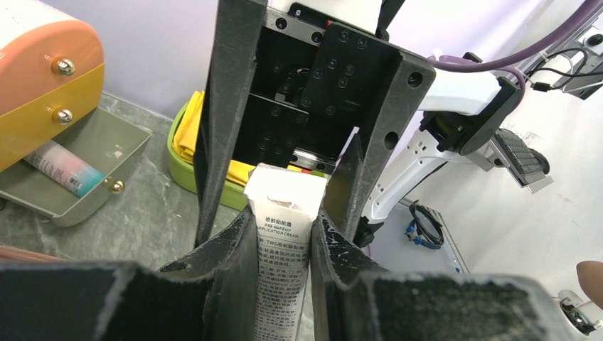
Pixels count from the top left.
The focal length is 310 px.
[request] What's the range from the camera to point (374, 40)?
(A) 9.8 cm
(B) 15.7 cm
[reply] (B) 15.7 cm
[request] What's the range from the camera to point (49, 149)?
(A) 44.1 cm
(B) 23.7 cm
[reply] (A) 44.1 cm
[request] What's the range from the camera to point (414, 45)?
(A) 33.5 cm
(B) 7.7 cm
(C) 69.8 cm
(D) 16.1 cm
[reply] (C) 69.8 cm
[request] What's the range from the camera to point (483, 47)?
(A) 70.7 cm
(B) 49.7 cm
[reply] (A) 70.7 cm
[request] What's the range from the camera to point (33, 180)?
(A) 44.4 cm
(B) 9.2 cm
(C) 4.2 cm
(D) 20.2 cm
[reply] (A) 44.4 cm
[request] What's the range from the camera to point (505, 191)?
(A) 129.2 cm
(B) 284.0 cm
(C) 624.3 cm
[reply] (A) 129.2 cm
